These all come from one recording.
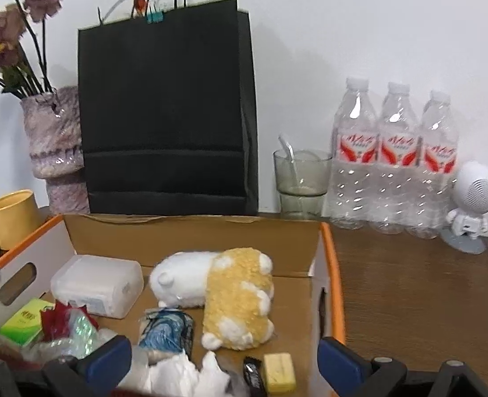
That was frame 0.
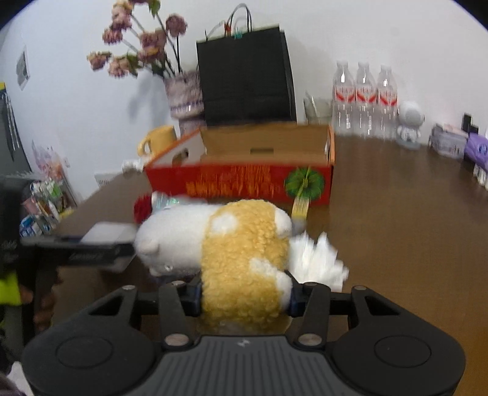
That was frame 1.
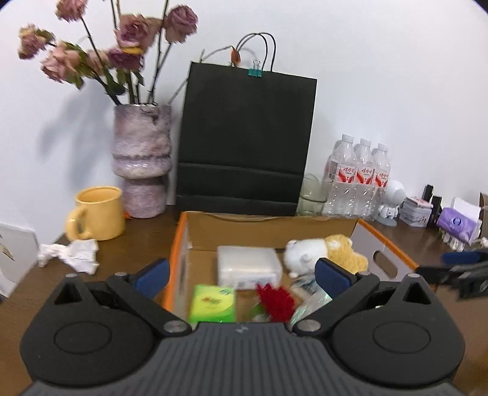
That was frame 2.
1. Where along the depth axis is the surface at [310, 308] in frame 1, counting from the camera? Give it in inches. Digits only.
2.9
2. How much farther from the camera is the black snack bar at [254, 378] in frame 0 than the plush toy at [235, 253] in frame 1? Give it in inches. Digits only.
4.4
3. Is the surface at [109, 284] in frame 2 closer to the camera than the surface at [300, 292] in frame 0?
Yes
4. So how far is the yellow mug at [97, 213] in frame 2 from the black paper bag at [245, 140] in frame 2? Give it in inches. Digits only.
12.1
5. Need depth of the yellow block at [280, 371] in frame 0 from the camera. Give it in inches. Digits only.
8.9
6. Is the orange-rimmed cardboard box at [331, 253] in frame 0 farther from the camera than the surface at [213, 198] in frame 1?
No
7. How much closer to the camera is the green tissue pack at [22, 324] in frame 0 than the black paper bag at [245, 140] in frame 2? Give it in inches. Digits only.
6.7
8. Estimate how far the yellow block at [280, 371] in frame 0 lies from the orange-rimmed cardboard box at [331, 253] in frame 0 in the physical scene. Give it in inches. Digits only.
4.3
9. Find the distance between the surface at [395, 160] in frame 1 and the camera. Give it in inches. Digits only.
17.1
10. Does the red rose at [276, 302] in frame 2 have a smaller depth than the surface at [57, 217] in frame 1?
Yes
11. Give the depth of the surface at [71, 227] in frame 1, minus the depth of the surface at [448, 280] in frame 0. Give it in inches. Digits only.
2.2
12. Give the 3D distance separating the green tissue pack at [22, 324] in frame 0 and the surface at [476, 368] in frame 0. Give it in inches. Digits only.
17.5
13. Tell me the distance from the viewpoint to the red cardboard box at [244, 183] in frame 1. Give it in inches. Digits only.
13.6
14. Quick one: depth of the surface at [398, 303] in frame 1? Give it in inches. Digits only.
7.2
